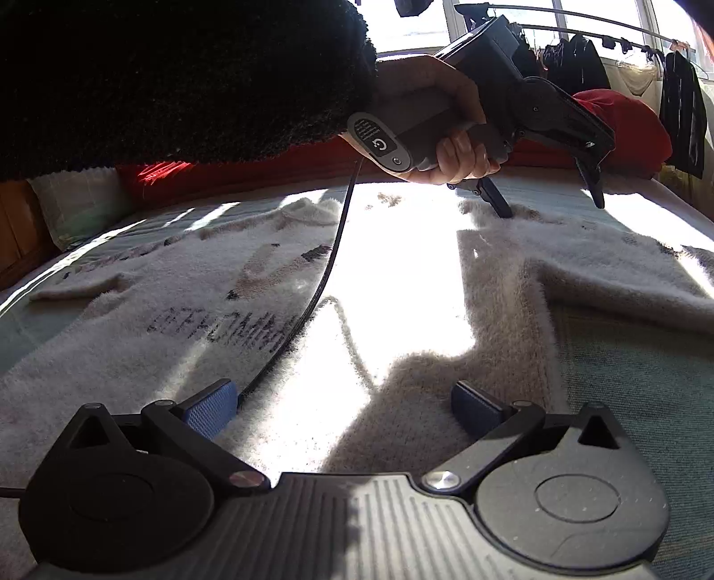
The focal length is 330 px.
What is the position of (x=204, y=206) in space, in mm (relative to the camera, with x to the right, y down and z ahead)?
(-360, -256, 769)

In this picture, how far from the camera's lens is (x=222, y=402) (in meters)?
0.117

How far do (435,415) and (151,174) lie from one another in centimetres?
130.3

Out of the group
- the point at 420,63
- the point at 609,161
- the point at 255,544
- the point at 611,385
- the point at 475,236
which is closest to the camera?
the point at 255,544

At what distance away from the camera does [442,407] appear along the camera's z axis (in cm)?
13.8

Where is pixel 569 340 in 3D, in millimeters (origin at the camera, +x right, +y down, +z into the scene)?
(130, 20, 161)

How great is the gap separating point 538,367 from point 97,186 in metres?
1.416

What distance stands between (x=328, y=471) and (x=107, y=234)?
112.6cm

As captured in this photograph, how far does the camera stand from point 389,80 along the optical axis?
16.3cm

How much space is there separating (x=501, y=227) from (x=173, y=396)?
11.64 inches

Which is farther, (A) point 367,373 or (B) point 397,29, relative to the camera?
(B) point 397,29

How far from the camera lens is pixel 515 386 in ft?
0.440

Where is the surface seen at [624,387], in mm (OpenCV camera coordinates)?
(147, 43, 125)

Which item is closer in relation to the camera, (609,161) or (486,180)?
(486,180)

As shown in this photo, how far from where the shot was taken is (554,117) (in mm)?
176

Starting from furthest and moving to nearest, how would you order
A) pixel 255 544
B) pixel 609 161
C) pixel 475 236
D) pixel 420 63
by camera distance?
pixel 609 161, pixel 475 236, pixel 420 63, pixel 255 544

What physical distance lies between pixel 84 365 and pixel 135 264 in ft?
0.801

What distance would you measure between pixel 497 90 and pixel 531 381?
195 millimetres

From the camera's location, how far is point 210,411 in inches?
4.21

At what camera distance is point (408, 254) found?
0.269 m

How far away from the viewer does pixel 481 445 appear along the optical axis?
0.069 metres

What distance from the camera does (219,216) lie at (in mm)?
635

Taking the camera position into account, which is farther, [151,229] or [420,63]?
[151,229]
